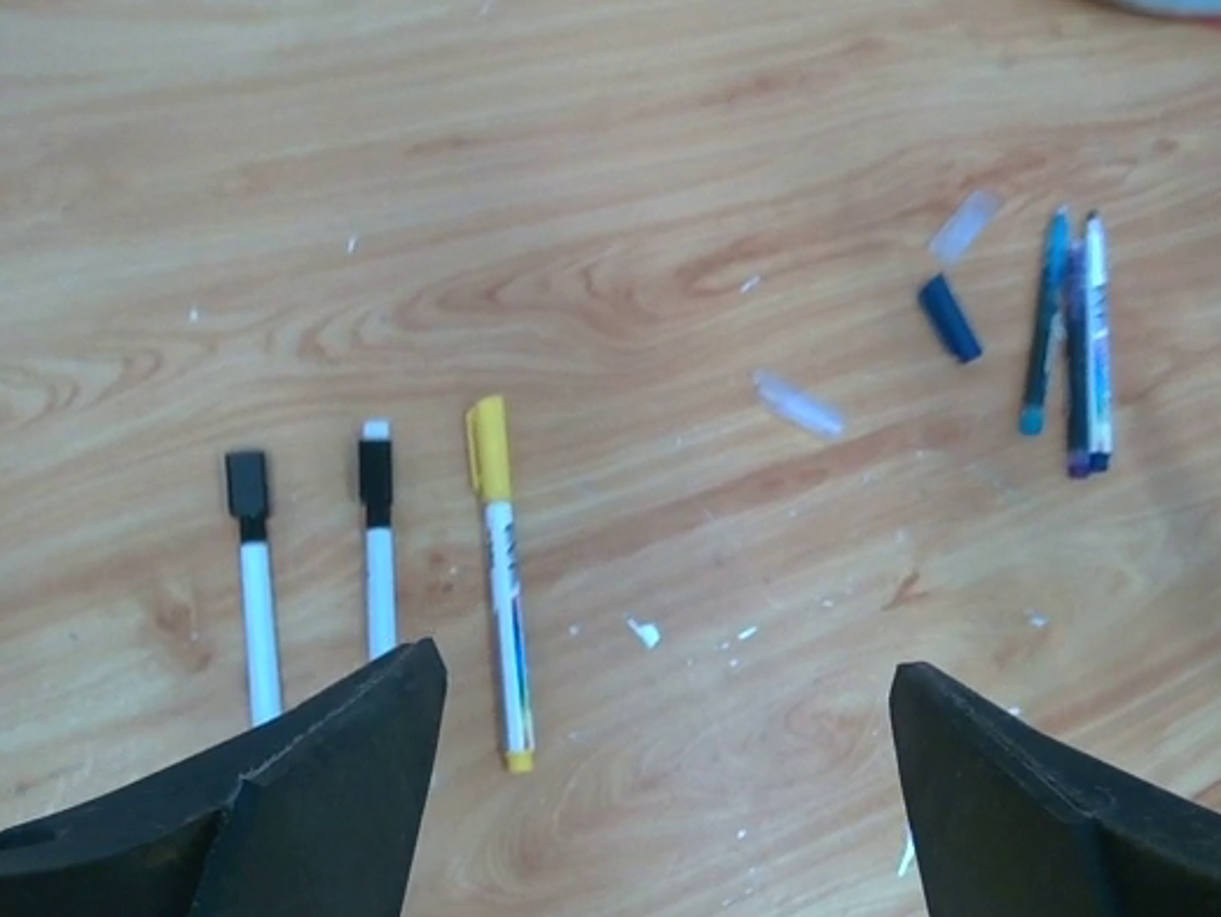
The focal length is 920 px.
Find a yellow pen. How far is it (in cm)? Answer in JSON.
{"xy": [504, 583], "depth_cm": 34.1}
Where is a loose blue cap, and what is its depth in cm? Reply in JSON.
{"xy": [950, 321], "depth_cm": 41.1}
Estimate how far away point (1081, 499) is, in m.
0.424
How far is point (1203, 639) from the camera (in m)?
0.428
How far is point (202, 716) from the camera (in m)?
0.315
